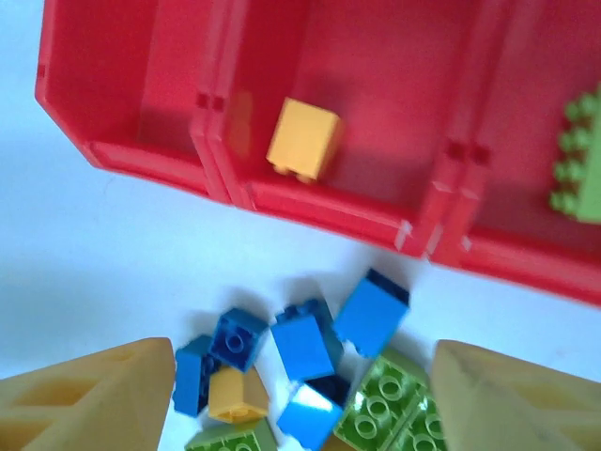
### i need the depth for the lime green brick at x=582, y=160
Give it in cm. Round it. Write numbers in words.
Eighteen centimetres.

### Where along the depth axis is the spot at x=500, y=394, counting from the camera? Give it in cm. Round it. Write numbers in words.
Six centimetres.

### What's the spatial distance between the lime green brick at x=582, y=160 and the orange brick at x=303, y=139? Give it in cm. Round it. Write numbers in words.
Fourteen centimetres.

